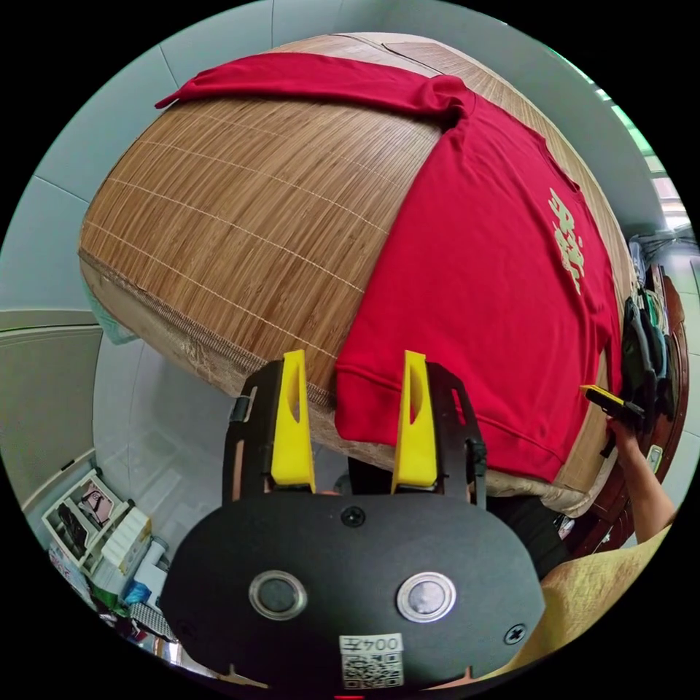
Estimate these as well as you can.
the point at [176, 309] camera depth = 0.140 m.
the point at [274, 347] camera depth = 0.160 m.
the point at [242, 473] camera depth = 0.061 m.
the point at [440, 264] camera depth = 0.170 m.
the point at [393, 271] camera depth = 0.167 m.
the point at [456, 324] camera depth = 0.175 m.
